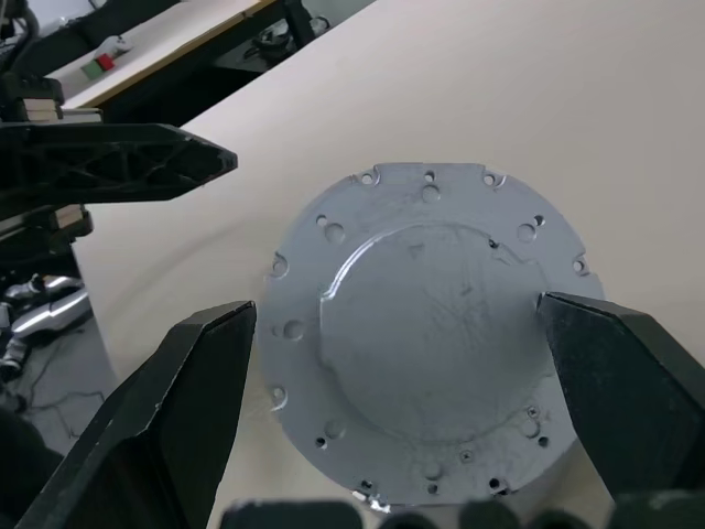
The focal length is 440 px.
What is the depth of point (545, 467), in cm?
9.8
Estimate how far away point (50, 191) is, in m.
0.14
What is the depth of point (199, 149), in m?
0.15
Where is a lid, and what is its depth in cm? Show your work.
Pixel: (423, 331)
Edges: (430, 163), (430, 504)
Size in pixels = 504 − 163 = 341 px
Real size ≈ 7.7 cm
Distance = focal length × real size / size in pixels = 440 × 7.7 / 341 = 9.9 cm
